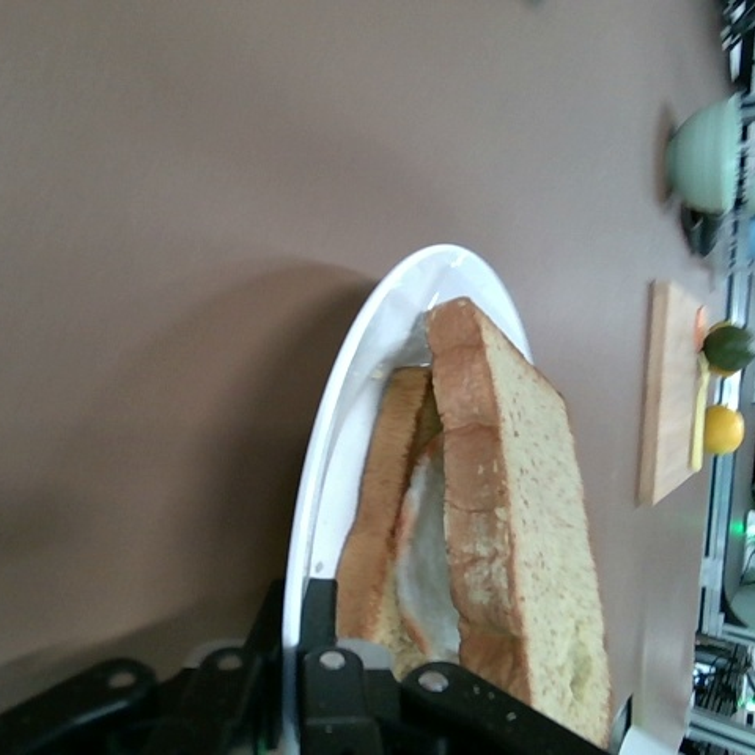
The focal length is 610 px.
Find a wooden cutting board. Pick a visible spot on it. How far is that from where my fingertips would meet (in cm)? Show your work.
Where the fingertips would meet: pixel (298, 615), depth ≈ 16.4 cm
Wooden cutting board: pixel (672, 353), depth ≈ 66.5 cm
Forward = object depth - fingertip depth = 66.5 - 16.4 = 50.1 cm
Right of the fingertips ≈ 37.9 cm
Down from the fingertips ≈ -9.7 cm
Distance = √(forward² + right² + down²) = √(50.1² + 37.9² + (-9.7)²) = 63.6 cm
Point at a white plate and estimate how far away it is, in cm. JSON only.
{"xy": [386, 338], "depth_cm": 20.7}
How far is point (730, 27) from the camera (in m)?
0.979
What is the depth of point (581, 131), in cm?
41.8
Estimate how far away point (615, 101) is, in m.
0.481
